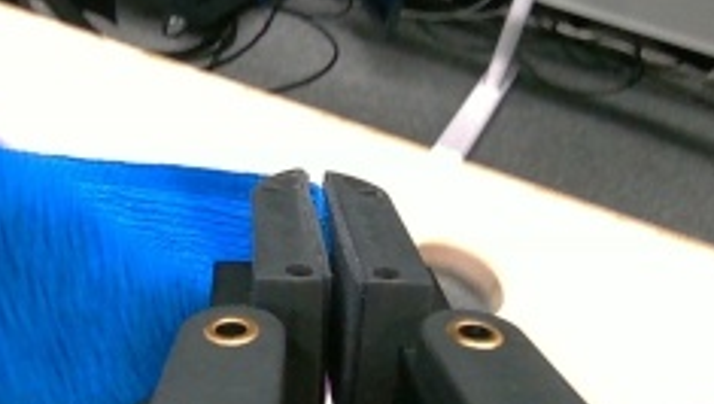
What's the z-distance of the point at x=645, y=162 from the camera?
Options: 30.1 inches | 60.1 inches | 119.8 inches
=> 60.1 inches
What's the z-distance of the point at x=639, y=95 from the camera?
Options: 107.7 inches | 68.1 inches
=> 68.1 inches
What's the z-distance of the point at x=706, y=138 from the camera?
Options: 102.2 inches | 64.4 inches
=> 64.4 inches
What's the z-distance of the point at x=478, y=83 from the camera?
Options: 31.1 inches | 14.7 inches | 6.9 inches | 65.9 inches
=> 65.9 inches
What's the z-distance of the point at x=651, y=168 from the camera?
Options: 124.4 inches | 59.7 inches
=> 59.7 inches
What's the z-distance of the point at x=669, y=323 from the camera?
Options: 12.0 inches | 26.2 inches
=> 12.0 inches
